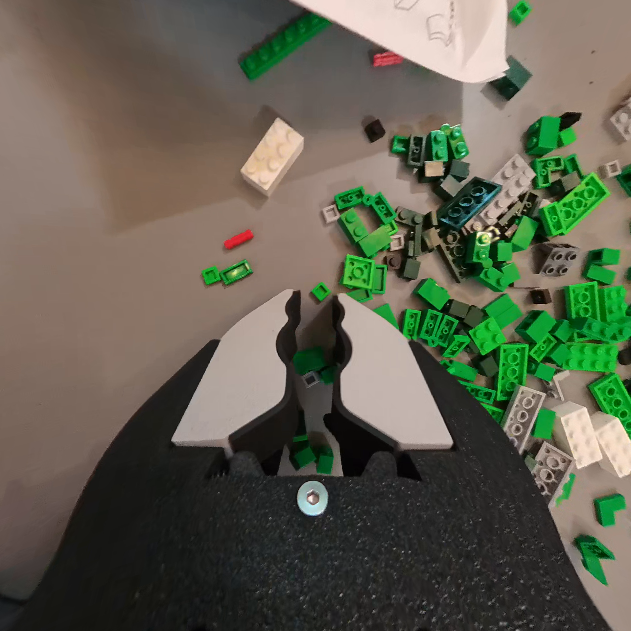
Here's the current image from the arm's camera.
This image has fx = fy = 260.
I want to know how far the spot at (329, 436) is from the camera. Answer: 15.1 centimeters.
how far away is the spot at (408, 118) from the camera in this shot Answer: 14.4 centimeters.
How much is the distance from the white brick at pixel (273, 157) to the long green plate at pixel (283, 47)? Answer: 5.8 centimeters.
